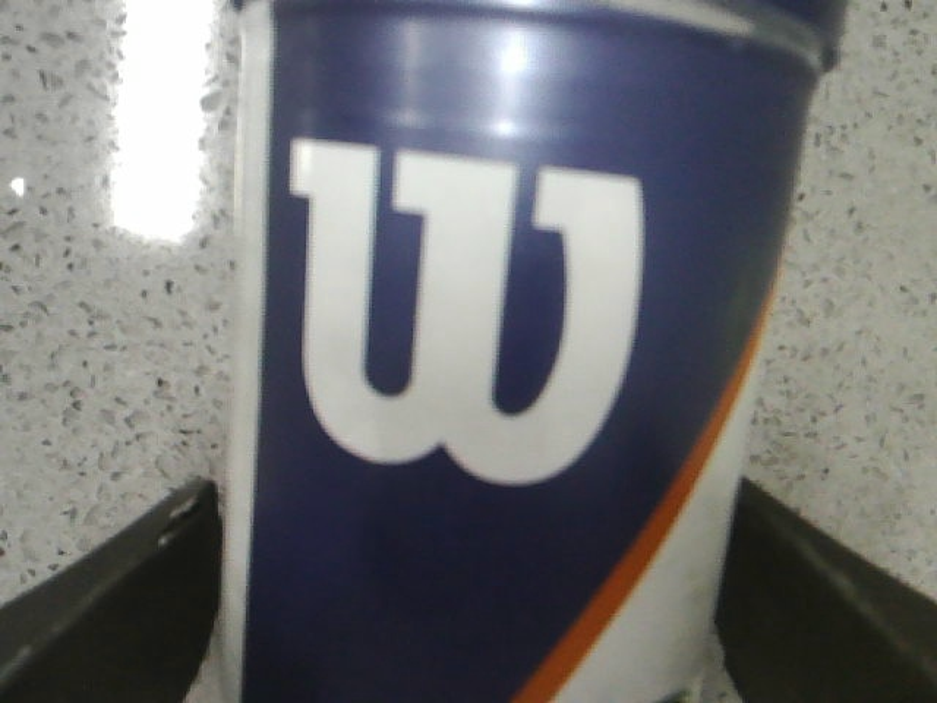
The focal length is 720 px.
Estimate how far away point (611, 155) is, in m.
0.06
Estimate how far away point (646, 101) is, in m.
0.06
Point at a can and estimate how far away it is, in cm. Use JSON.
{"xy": [513, 211], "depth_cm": 6.5}
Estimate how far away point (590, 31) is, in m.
0.06
